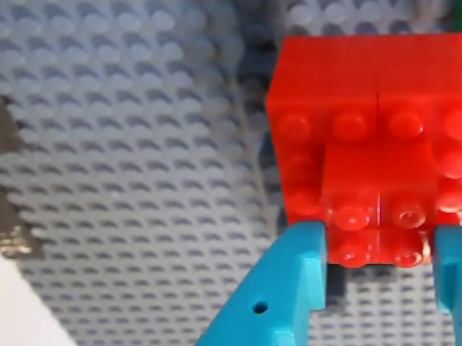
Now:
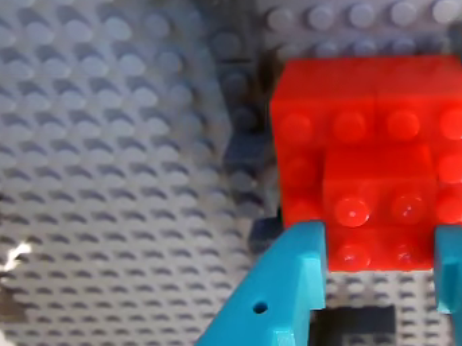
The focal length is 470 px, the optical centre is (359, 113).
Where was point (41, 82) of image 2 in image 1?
[65, 5]
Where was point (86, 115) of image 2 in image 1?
[107, 39]
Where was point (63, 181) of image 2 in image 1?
[84, 108]
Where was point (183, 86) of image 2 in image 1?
[199, 10]
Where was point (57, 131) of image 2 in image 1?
[79, 55]
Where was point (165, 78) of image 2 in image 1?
[181, 2]
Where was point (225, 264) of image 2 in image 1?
[235, 197]
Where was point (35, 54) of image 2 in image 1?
out of view
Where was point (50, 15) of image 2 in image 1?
out of view
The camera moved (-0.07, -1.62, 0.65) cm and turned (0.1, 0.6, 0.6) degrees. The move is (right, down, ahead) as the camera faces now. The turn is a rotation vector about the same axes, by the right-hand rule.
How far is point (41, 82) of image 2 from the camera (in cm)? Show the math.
In image 1: (65, 5)
Lens distortion: small
Without the rotation = (65, 5) rotated by (-0.1, -0.6, -0.6) degrees = (57, 8)
Shift in y = 8 - 82 = -74 px
Pixels from centre = 8 - 113 = -105 px
Depth = (focal length * move down - pixels from centre * move ahead) / shift = (470 * (-1.62) - (-105) * 0.65) / (-74) = (-761.4 - (-68.25)) / (-74) = -693.15 / (-74) = 9.4 cm
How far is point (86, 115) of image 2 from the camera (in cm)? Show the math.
In image 1: (107, 39)
Lens distortion: small
Without the rotation = (107, 39) rotated by (-0.1, -0.6, -0.6) degrees = (100, 42)
Shift in y = 42 - 115 = -73 px
Pixels from centre = 42 - 113 = -71 px
Depth = (focal length * move down - pixels from centre * move ahead) / shift = (470 * (-1.62) - (-71) * 0.65) / (-73) = (-761.4 - (-46.15)) / (-73) = -715.25 / (-73) = 9.8 cm
